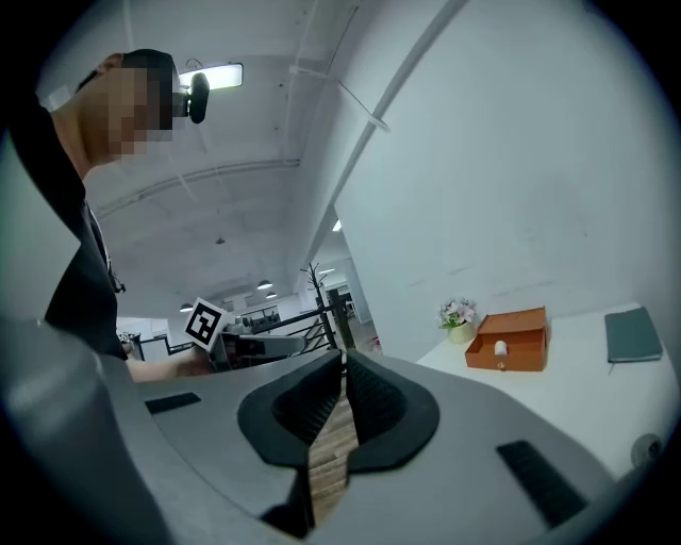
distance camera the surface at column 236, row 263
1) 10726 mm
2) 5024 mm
2) 5024 mm
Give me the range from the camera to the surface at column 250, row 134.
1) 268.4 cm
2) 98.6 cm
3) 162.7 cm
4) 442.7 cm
3) 162.7 cm
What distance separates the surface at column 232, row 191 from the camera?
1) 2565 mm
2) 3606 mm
1) 2565 mm
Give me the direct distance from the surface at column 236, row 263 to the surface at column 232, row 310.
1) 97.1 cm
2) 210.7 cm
2) 210.7 cm
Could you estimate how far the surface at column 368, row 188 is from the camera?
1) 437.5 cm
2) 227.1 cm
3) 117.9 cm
3) 117.9 cm
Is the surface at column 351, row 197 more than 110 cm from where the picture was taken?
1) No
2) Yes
2) Yes
